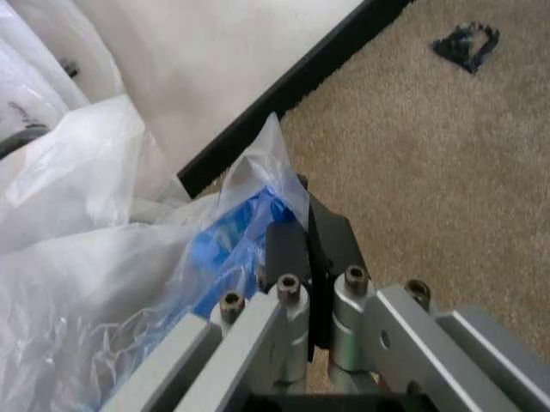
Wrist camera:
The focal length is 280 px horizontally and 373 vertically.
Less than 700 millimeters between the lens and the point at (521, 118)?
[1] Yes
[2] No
1
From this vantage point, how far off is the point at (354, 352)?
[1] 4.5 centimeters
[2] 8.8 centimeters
2
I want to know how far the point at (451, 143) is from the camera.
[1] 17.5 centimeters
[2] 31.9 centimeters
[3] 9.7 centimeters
2
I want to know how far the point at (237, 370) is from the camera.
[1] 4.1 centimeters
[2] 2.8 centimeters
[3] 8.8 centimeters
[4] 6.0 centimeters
4
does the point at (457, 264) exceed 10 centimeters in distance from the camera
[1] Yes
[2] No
1
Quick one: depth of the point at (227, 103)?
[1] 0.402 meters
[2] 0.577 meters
1
